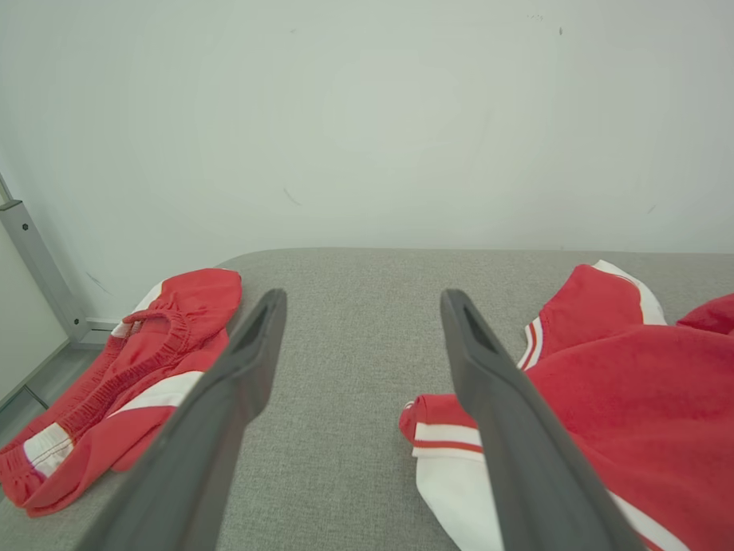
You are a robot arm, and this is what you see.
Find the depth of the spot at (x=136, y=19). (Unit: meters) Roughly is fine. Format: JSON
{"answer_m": 0.52}
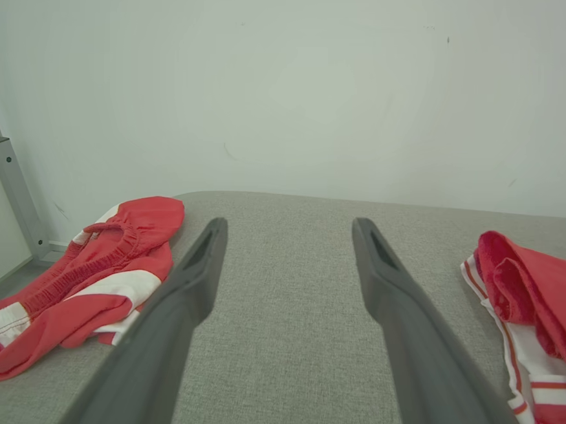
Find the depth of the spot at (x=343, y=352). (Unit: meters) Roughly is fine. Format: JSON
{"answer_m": 0.23}
